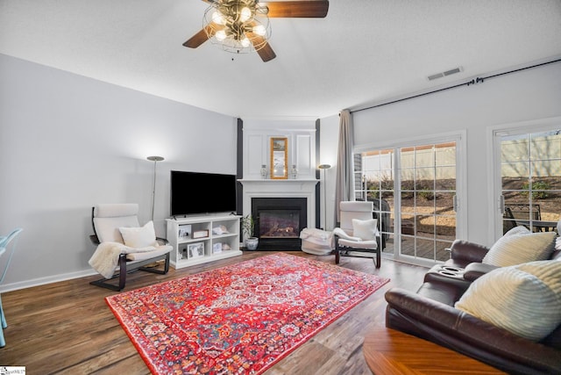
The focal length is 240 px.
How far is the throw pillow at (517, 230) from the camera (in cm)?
206.7
